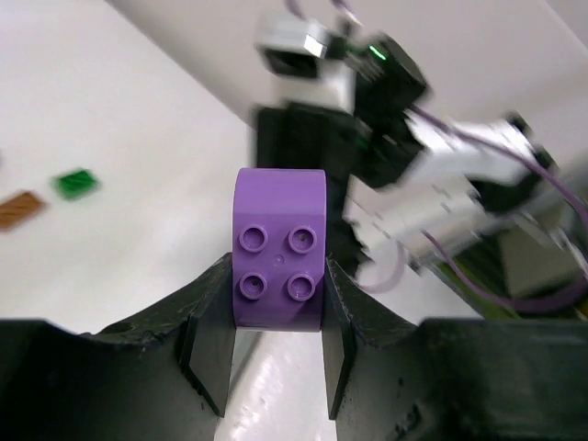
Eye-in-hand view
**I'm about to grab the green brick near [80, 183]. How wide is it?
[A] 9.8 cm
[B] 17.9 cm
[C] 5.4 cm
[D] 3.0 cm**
[C]

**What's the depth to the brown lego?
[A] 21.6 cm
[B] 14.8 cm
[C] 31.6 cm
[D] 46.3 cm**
[D]

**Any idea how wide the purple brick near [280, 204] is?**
3.1 cm

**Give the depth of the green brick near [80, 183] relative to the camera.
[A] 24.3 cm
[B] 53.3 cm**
[B]

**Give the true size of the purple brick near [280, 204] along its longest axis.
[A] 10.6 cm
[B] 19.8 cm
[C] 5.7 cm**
[C]

